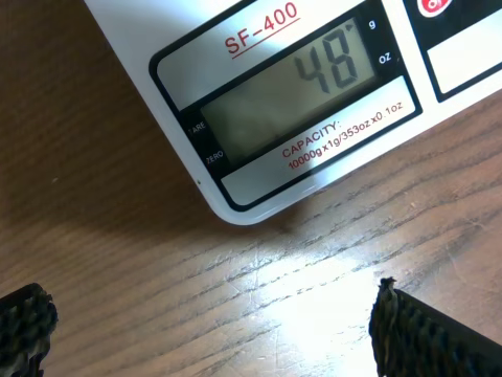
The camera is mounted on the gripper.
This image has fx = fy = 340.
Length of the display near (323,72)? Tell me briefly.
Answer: Around 5.2 cm, longest side.
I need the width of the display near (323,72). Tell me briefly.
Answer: roughly 2.0 cm
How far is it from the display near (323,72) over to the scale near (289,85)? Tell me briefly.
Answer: ~1.1 cm
